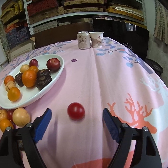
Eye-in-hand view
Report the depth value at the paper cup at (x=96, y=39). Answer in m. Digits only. 0.348
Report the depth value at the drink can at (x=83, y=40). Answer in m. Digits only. 0.344
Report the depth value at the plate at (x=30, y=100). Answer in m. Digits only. 0.123
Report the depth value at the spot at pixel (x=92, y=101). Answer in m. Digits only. 0.154
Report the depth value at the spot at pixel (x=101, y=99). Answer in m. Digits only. 0.155
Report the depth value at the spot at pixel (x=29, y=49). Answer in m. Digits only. 0.927
